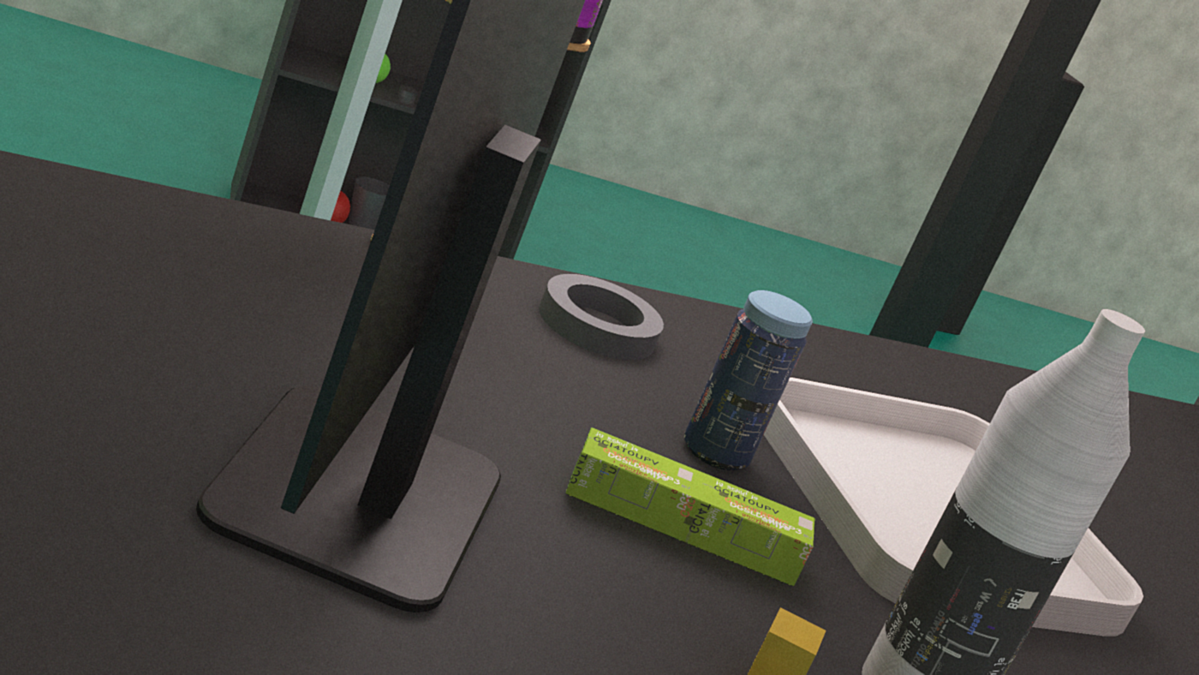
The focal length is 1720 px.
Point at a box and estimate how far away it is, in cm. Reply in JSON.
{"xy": [692, 506], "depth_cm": 128.6}
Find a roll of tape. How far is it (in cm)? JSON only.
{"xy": [596, 330], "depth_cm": 153.5}
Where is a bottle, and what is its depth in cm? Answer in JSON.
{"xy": [1016, 514], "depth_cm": 111.9}
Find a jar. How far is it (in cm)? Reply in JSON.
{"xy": [748, 380], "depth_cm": 138.9}
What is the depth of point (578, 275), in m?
1.626
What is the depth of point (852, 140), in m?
4.149
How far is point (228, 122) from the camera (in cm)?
355.4
